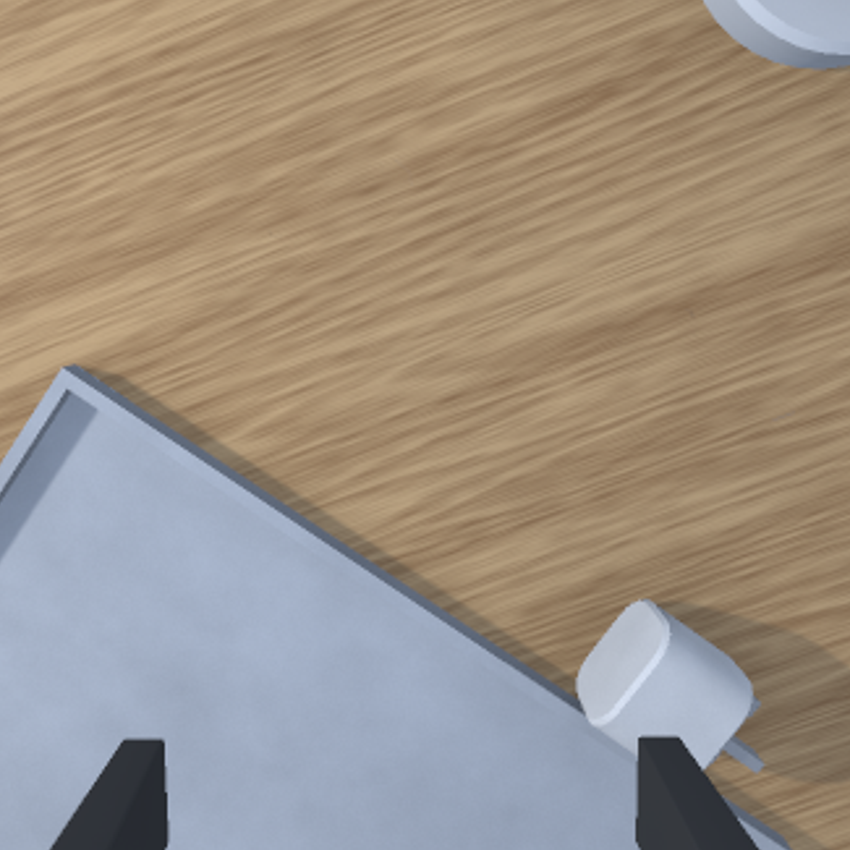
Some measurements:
<question>Which way, and how far, should the hand shift sideways to be centered on the plug?</question>
<answer>Right by 0.083 m</answer>
<question>Sideways distance, fingertips to the surface at (754, 642)?</question>
<answer>Right by 0.127 m</answer>
<question>How far does the plug lie from the point of view of this shot?</question>
<answer>0.246 m</answer>
<question>Compute the distance along the gripper's forward axis from the finger tips to the surface at (754, 642).</question>
<answer>0.123 m</answer>
